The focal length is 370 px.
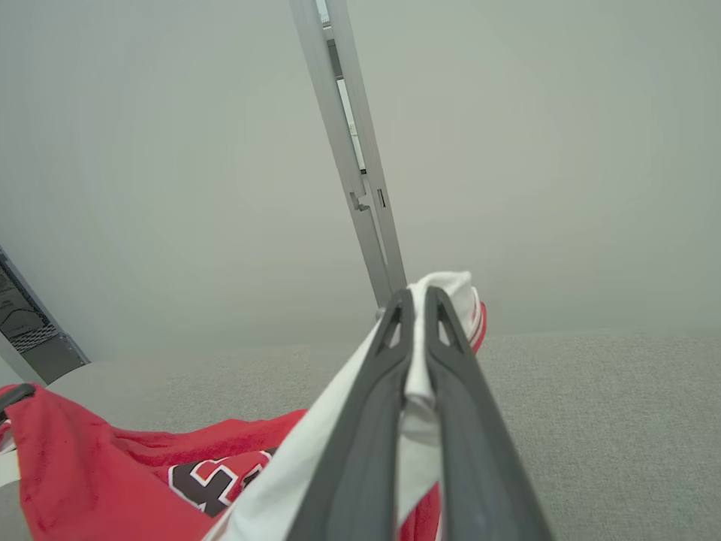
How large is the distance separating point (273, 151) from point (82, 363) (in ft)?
3.227

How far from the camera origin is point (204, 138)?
0.722m

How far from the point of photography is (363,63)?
58.6cm

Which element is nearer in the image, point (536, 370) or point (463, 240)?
point (536, 370)

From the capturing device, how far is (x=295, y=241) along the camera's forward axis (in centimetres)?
78.2

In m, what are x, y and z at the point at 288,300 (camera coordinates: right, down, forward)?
(-0.161, 0.067, 0.868)

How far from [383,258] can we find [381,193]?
136 millimetres

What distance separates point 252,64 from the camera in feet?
2.075

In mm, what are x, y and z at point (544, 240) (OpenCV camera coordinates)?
(335, -55, 639)

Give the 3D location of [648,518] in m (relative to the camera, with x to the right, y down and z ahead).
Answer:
(0.208, 0.181, 0.240)

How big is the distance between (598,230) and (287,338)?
712 mm

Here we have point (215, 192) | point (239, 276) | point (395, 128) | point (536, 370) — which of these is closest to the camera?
point (536, 370)

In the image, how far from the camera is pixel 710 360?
345mm

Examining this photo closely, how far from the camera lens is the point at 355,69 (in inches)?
23.38

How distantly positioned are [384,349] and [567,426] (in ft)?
1.070

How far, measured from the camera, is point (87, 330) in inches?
43.98

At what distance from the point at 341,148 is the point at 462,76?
23.4 centimetres

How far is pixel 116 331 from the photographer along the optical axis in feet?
3.558

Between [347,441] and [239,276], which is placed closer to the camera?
[347,441]

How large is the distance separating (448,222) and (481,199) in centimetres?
7.2

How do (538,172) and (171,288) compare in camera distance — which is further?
(171,288)

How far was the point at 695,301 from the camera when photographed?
2.021 feet

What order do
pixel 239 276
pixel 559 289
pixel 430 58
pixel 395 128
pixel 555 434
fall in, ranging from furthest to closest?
pixel 239 276
pixel 559 289
pixel 395 128
pixel 430 58
pixel 555 434
